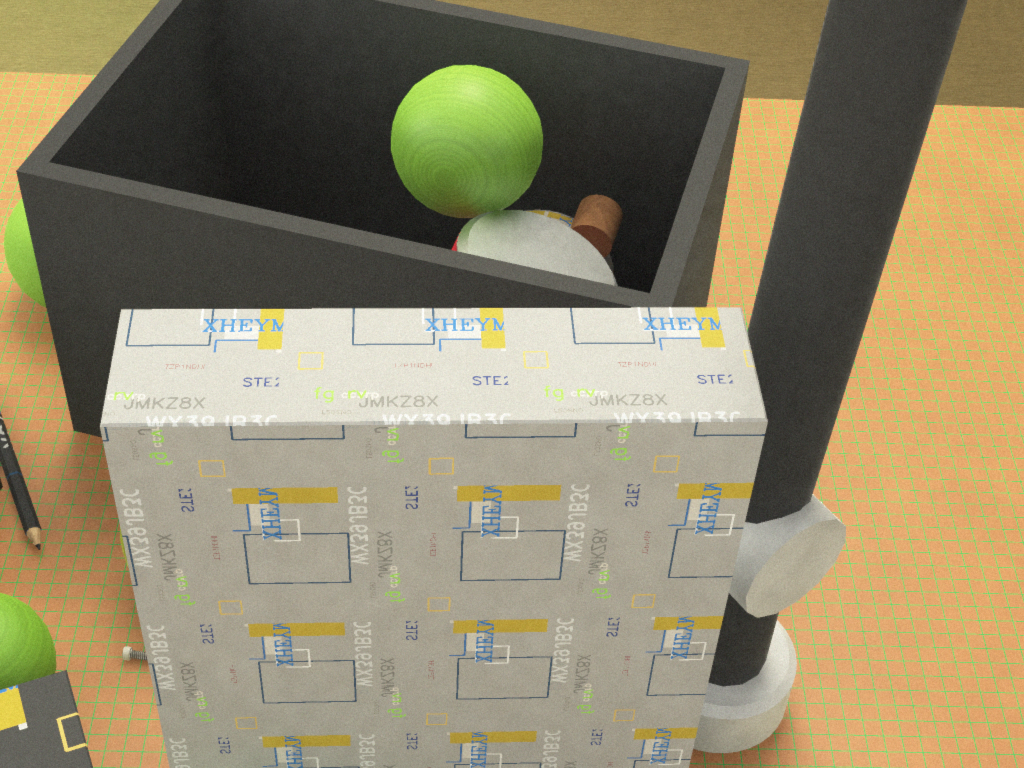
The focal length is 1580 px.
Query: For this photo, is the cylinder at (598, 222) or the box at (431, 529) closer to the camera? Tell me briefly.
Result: It looks like the box is nearer.
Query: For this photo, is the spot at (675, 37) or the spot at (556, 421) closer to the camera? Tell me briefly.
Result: It looks like the spot at (556, 421) is nearer.
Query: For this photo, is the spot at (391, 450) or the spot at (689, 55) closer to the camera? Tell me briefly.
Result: It looks like the spot at (391, 450) is nearer.
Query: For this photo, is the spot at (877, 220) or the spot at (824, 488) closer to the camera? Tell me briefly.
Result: It looks like the spot at (877, 220) is nearer.
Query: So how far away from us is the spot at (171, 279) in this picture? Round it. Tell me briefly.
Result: About 73 cm.
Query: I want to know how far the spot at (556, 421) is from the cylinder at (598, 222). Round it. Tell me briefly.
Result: I'd say 35 cm.
